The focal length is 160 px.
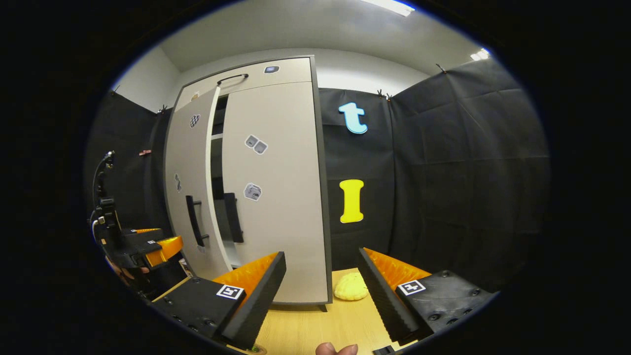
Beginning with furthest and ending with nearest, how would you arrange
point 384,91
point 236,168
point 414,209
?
point 384,91, point 414,209, point 236,168

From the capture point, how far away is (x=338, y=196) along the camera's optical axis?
3.339 feet

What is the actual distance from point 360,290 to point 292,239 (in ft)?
1.558

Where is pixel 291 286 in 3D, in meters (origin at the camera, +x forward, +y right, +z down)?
(0.379, -0.077, 0.361)

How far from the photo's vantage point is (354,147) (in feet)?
3.421

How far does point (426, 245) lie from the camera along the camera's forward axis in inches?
29.75

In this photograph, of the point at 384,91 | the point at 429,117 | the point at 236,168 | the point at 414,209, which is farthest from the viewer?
the point at 384,91

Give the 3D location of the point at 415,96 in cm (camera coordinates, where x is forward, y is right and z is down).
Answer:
(80.2, 69.5, -67.2)

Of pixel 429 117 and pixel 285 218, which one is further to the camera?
pixel 429 117

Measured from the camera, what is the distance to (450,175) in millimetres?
636

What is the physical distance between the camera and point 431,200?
767 millimetres

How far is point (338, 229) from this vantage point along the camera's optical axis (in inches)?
40.03

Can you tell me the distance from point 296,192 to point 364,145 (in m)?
0.843

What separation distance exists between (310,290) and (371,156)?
0.983 metres

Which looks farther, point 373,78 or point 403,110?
point 373,78

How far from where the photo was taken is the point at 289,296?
1.248 ft

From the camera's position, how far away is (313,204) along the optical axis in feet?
1.232

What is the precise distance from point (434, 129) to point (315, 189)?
873 mm

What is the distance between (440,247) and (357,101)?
51.21 inches

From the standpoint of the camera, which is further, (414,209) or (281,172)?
(414,209)

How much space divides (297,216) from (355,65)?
1773mm

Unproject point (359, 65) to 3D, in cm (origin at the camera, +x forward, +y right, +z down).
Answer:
(123.4, 46.2, -141.5)

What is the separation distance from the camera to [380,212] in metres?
1.058
